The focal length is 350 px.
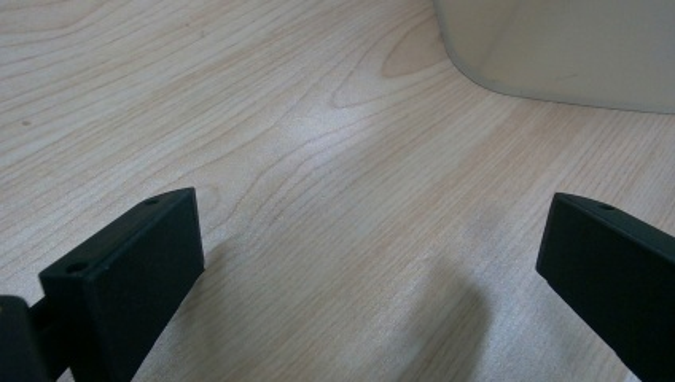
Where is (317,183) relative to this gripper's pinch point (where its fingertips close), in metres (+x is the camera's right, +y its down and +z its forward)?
(-0.016, -0.010, 0.003)

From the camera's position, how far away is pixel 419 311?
0.332 ft

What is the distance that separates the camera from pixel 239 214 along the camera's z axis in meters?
0.108

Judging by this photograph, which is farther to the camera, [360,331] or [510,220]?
[510,220]

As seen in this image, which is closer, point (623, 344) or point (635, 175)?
point (623, 344)

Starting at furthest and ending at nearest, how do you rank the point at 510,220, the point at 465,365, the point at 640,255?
the point at 510,220 > the point at 465,365 > the point at 640,255

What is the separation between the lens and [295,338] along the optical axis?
94 millimetres

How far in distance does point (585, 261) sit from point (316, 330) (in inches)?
2.67

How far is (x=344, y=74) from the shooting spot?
0.141 meters

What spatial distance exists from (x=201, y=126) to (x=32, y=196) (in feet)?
0.173

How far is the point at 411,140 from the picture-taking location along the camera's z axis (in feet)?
0.426

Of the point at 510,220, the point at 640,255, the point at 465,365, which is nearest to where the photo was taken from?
the point at 640,255

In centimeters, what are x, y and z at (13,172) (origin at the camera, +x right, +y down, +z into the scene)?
(-9.9, -0.6, 10.4)

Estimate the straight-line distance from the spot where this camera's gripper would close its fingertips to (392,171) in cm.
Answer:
2.0

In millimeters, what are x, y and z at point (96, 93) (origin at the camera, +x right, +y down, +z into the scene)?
(-85, -35, 121)

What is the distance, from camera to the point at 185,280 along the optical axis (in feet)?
0.255

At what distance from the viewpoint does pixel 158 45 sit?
0.443 feet

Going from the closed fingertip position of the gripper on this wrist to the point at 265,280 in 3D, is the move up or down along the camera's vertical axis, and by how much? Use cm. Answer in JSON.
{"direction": "down", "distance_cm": 1.8}

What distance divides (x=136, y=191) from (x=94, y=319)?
0.202 ft

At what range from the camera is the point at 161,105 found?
0.122 metres

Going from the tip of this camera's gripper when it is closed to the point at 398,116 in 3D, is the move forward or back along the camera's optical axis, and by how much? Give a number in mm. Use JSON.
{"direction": "forward", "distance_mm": 21}

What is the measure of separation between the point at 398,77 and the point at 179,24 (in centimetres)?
9.3

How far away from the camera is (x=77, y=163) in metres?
0.108

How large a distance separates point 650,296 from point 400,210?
0.214ft

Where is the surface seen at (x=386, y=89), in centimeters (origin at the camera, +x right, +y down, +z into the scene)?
(2.0, -4.1, 14.0)

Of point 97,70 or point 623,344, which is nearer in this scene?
point 623,344
